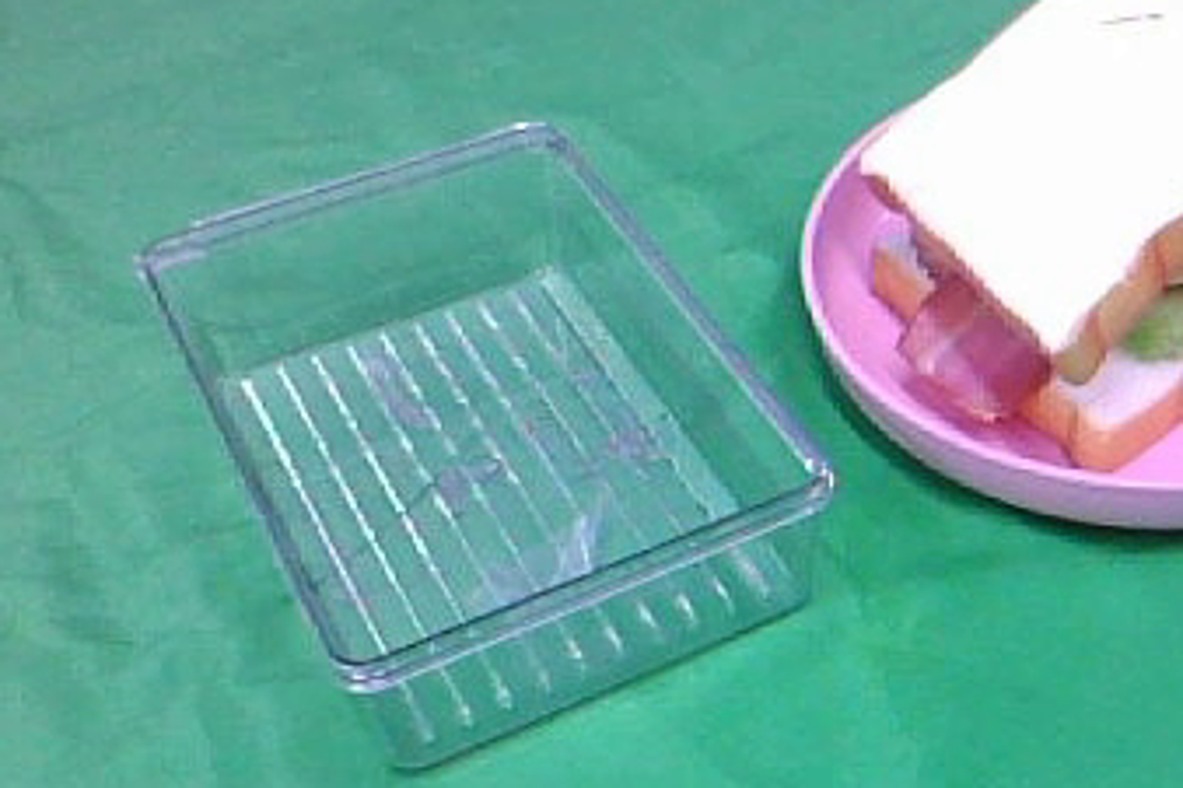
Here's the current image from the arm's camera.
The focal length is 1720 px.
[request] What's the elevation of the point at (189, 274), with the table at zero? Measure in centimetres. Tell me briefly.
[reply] It's 3.7 cm up.
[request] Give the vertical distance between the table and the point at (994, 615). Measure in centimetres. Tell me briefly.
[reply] It's 0.0 cm up.
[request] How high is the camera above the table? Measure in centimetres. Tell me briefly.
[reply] The camera is at 36.0 cm.
